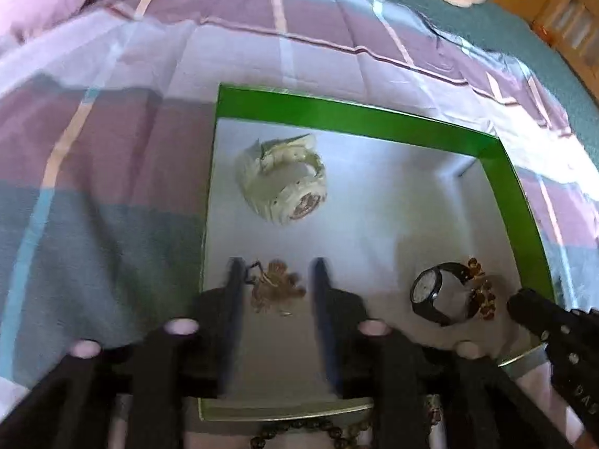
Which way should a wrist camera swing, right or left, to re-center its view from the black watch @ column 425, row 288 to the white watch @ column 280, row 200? Left
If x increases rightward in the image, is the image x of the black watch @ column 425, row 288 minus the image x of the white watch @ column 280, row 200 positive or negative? Positive
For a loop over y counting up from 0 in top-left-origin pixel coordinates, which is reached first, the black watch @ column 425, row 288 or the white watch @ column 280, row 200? The white watch
